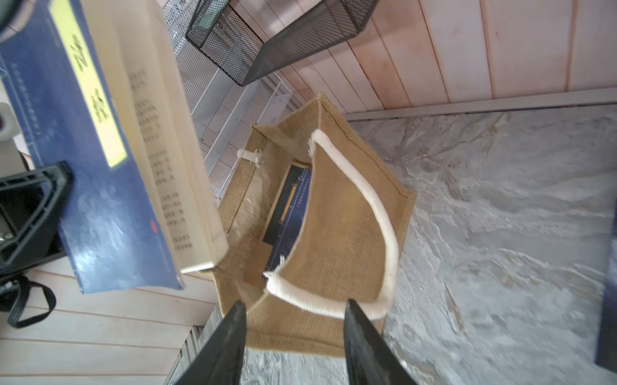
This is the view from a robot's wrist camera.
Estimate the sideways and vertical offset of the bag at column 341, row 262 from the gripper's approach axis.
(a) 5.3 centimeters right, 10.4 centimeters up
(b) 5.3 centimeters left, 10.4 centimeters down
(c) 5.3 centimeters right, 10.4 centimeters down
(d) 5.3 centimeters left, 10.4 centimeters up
(c) 5.3 centimeters right, 10.4 centimeters down
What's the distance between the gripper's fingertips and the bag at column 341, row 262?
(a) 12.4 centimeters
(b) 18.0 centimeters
(b) 18.0 centimeters
